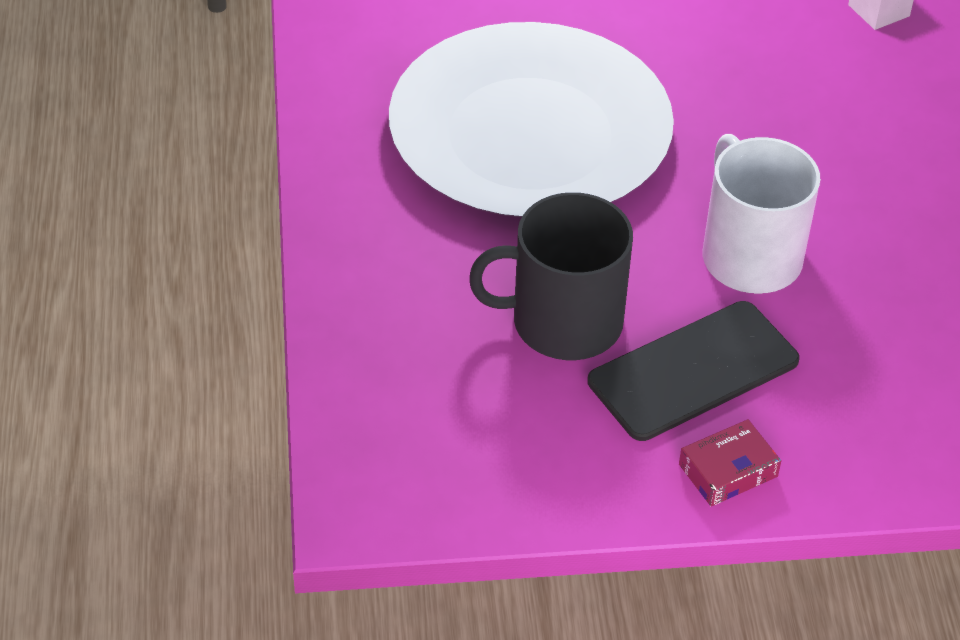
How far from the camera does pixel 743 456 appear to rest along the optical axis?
149.2 cm

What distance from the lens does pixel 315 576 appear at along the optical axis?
4.756 feet

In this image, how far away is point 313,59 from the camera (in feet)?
5.93

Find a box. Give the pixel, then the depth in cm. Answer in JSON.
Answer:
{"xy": [729, 462], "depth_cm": 148.8}

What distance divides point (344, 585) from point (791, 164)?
19.68 inches

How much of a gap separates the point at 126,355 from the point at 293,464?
3.577ft

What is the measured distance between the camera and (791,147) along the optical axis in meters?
1.61

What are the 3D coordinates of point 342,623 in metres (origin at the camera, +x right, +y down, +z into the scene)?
(-0.157, 0.347, 2.292)

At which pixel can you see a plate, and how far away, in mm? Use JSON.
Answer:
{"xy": [530, 116], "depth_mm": 1758}

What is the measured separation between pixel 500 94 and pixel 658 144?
157 millimetres

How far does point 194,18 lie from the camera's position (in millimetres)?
2986

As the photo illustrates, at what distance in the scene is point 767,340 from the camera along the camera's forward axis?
1.59 metres

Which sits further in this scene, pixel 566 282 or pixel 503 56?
pixel 503 56

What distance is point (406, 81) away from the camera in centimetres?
175.7

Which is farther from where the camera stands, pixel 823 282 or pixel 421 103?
pixel 421 103

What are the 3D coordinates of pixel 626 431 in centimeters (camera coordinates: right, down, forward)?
(11.2, 8.5, 153.1)

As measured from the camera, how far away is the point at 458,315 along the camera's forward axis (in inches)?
63.31

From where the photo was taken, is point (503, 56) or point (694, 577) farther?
point (694, 577)

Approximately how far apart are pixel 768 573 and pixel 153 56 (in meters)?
1.21
